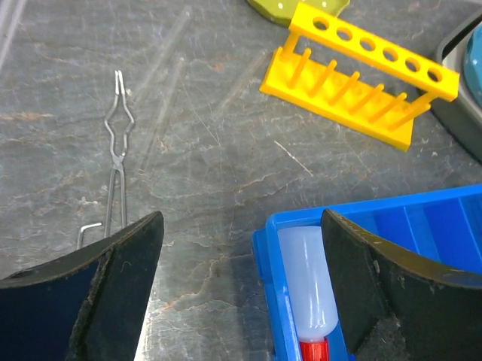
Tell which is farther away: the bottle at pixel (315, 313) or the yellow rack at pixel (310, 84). yellow rack
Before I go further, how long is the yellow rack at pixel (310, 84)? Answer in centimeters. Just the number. 20.3
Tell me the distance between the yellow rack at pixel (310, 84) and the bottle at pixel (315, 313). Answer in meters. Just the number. 0.303
